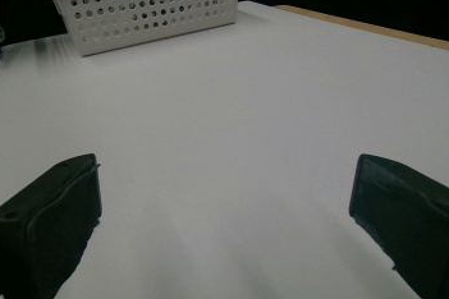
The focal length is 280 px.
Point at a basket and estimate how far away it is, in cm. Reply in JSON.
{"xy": [113, 21], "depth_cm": 38.8}
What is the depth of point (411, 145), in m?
0.193
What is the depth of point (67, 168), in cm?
7.9
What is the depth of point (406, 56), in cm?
32.1
